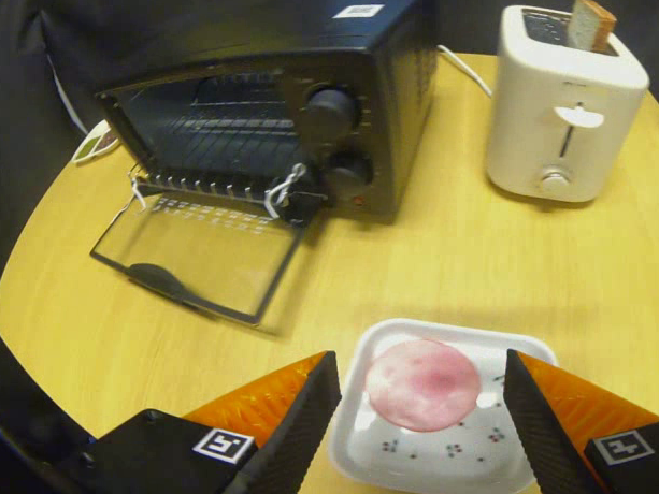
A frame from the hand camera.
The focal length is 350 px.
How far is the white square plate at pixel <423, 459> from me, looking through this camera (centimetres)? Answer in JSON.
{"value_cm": 18.7}
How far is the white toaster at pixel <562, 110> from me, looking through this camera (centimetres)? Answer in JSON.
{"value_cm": 19.9}
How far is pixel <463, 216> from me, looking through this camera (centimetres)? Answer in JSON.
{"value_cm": 31.4}
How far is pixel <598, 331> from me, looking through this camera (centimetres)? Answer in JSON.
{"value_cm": 20.8}
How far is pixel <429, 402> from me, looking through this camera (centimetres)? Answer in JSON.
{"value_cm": 20.9}
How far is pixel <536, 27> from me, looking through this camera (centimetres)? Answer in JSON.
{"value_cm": 21.8}
